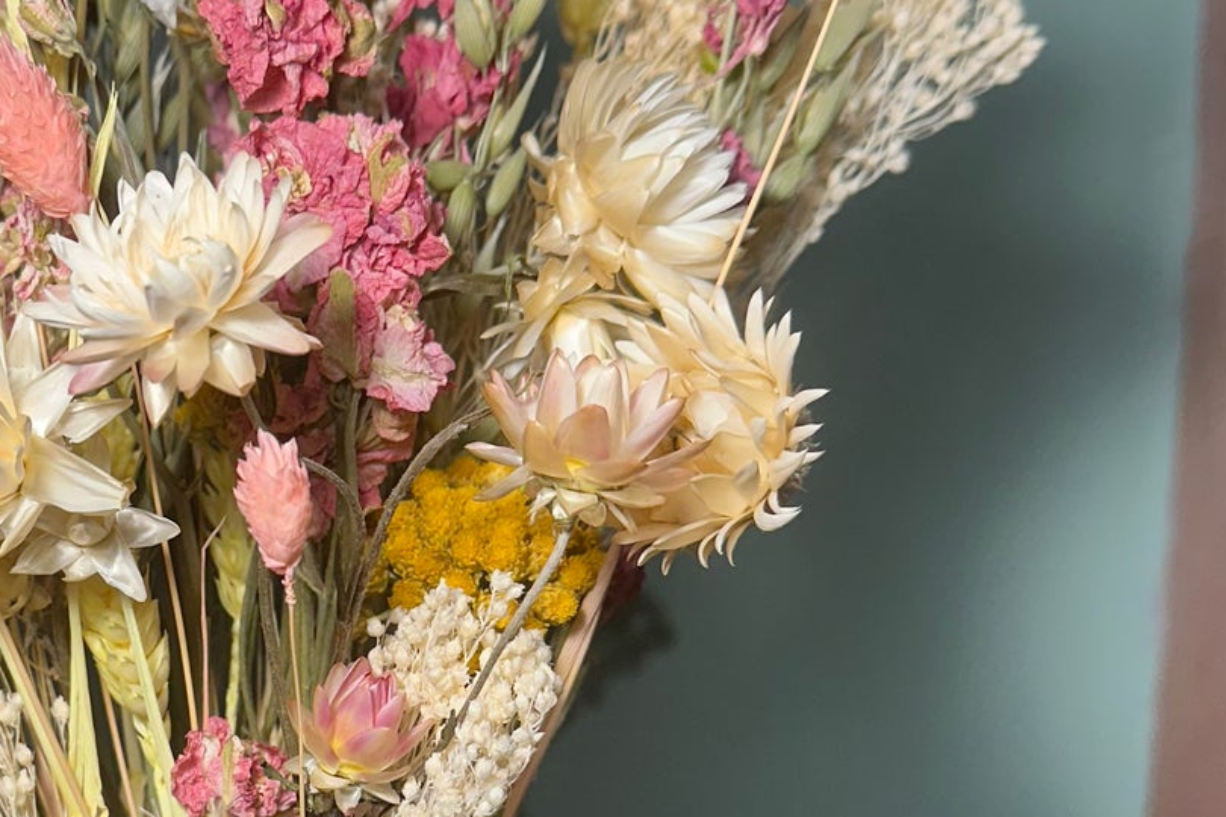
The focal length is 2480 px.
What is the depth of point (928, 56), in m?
0.574
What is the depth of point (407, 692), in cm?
50.5
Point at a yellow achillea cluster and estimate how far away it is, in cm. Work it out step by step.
Location: (476, 543)
Edge pixels: (388, 524), (598, 569)
Apparent size = √((598 − 388)² + (569 − 524)²) = 215 px
Actual size ≈ 4.5 cm
Distance from the camera = focal length × actual size / apparent size = 2480 × 4.5 / 215 = 51.9 cm
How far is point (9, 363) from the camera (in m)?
0.460
